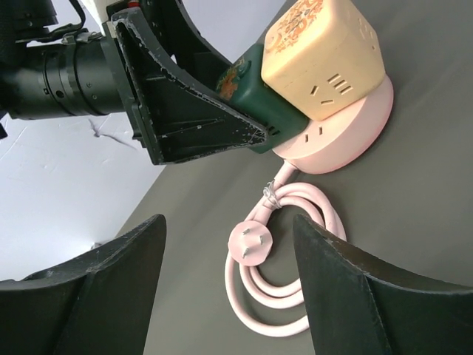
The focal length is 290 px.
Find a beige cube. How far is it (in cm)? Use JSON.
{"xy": [322, 59], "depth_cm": 16.1}
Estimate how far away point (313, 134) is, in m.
0.210
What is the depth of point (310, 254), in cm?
11.7
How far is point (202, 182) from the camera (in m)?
0.379
